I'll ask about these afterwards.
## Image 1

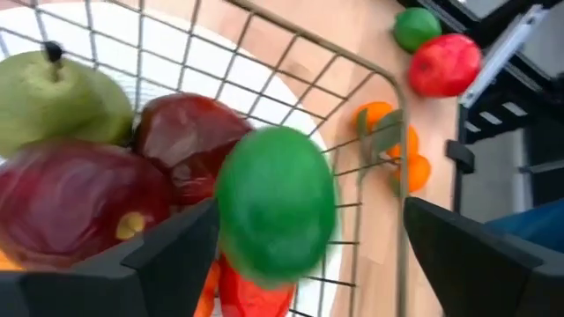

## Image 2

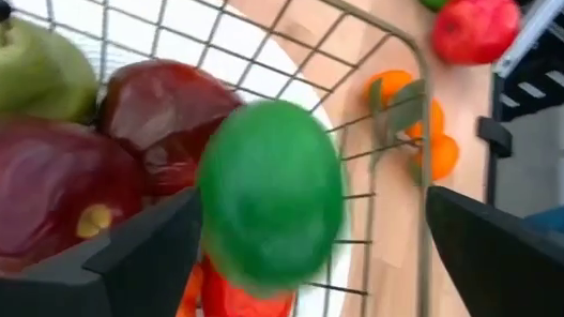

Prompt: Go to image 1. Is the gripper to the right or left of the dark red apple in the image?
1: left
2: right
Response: 2: right

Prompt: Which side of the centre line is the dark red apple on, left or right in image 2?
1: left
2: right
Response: 1: left

